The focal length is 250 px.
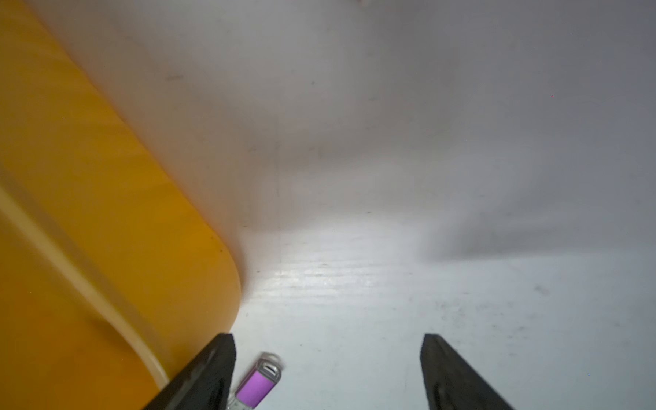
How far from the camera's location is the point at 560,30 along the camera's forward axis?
0.09 meters

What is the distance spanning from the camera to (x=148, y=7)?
0.321 ft

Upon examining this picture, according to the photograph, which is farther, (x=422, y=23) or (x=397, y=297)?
(x=397, y=297)

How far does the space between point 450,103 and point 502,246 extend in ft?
0.21

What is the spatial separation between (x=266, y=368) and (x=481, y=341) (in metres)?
0.12

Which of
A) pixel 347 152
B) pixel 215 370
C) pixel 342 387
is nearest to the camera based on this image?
pixel 215 370

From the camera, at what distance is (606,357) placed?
0.396 feet

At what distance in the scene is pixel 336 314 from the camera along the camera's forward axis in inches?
5.32

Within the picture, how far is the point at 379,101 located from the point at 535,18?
0.179ft

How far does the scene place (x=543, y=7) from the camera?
85 millimetres

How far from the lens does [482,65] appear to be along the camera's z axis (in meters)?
0.09

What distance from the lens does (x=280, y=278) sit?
0.436ft

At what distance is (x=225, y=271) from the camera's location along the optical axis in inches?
4.80

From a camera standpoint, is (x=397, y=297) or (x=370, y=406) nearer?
(x=397, y=297)

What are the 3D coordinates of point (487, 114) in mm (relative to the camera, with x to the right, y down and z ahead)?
(60, -32, 96)

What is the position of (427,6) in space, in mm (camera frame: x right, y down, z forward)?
(35, -65, 88)

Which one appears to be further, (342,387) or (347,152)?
(342,387)

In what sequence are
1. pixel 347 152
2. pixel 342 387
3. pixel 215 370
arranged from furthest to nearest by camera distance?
pixel 342 387, pixel 347 152, pixel 215 370

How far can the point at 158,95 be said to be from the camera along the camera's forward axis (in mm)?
108

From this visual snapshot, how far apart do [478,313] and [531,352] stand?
1.34 inches

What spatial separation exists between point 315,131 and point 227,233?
0.07 m

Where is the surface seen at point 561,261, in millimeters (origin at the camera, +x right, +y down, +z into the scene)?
(100, 23, 110)

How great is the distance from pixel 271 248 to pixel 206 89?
75 mm
